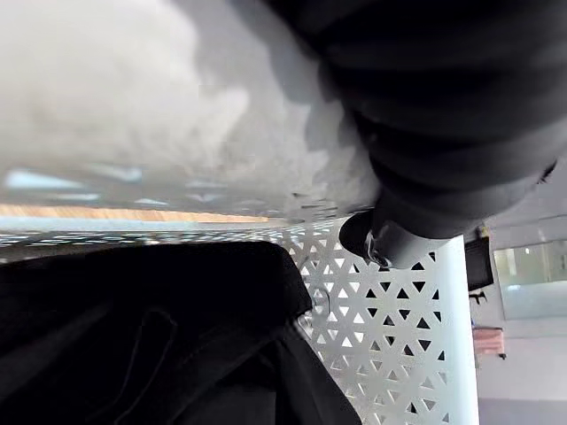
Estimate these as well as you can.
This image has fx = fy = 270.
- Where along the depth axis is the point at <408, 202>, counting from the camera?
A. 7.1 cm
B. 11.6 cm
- A
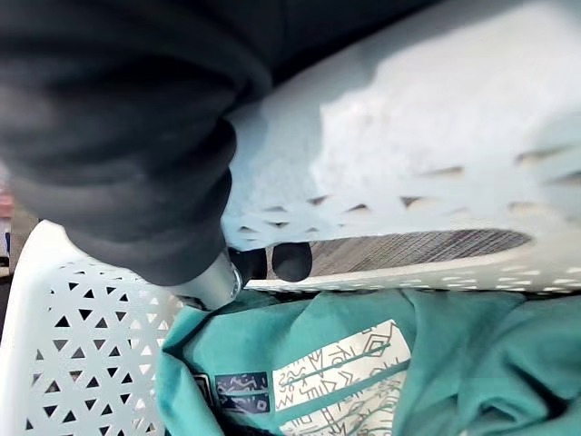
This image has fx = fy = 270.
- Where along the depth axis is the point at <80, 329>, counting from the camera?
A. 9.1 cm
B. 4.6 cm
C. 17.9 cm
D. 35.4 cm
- C
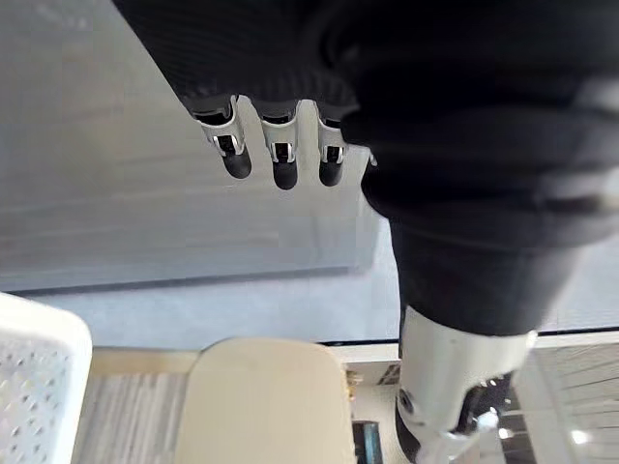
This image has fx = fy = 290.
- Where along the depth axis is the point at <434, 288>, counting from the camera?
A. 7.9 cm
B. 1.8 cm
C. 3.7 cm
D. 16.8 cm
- A
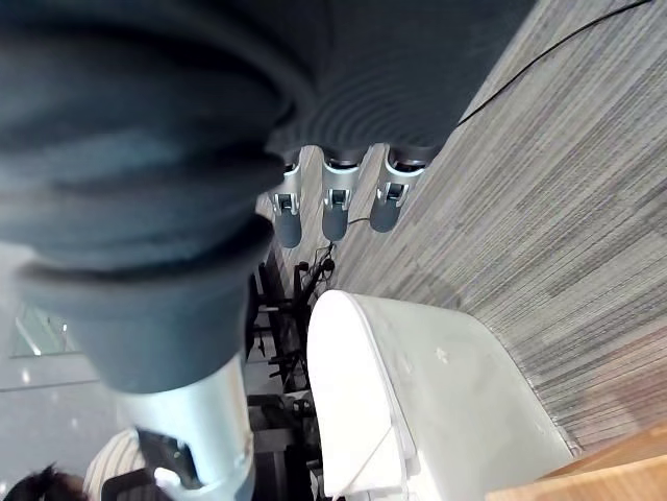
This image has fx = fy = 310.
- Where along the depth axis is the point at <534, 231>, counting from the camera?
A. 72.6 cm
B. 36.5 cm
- A
